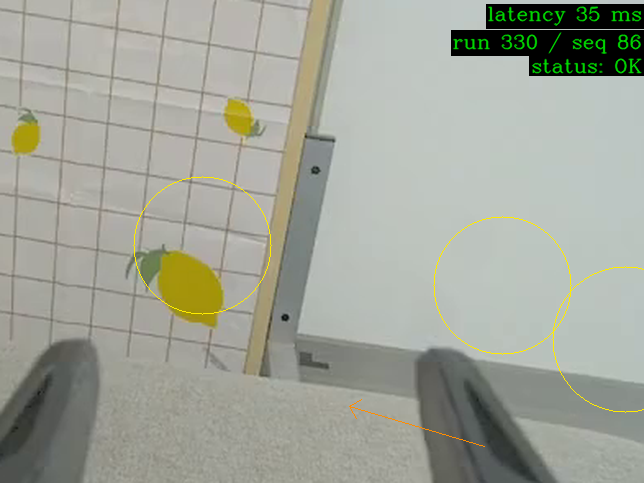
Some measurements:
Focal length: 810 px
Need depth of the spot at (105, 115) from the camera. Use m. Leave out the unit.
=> 0.883
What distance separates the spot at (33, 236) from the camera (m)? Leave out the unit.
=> 0.925
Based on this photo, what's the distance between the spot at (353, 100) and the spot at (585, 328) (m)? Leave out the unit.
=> 0.477
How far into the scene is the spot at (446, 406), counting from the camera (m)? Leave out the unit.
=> 0.097
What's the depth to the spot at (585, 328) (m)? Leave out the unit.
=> 1.205
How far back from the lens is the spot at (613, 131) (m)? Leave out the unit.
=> 1.106
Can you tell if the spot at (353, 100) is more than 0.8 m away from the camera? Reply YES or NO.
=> YES.
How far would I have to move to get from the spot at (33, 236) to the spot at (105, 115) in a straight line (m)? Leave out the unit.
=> 0.172
